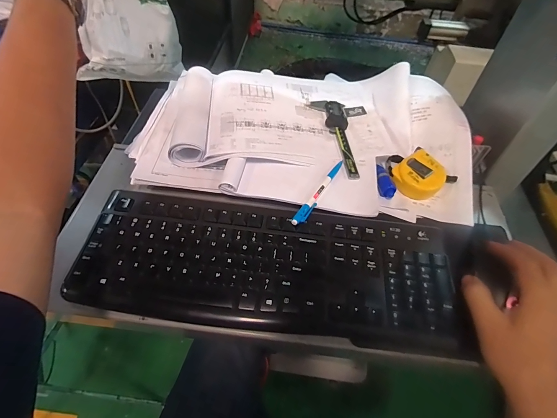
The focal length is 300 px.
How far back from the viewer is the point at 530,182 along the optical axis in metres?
1.167

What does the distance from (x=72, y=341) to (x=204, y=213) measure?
4.321ft

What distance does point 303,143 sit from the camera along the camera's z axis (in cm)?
45.0

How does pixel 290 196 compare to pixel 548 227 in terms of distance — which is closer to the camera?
pixel 290 196

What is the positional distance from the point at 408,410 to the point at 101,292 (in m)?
1.142

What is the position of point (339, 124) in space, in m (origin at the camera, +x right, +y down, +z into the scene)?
(0.100, -0.139, 0.486)

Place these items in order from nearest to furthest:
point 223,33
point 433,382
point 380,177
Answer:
1. point 380,177
2. point 433,382
3. point 223,33

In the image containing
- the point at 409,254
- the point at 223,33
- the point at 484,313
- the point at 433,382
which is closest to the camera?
the point at 484,313

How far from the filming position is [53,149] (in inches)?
11.45

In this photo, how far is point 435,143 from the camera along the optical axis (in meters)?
0.471

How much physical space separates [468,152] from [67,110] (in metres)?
0.516

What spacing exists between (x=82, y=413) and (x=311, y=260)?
125.3cm

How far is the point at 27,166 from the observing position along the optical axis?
26.8cm

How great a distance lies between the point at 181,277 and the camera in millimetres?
337

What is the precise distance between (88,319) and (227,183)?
218 mm

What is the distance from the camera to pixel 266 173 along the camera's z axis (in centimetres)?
42.0

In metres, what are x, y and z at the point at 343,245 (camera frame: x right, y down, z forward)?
(0.080, 0.045, 0.364)

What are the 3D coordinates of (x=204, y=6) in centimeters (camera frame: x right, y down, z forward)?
(-52.3, -143.3, 210.5)

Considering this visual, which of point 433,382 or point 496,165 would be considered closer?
point 496,165

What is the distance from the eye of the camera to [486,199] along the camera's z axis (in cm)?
44.3

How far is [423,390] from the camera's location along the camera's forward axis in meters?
1.019

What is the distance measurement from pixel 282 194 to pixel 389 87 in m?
0.315

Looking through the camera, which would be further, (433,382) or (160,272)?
(433,382)
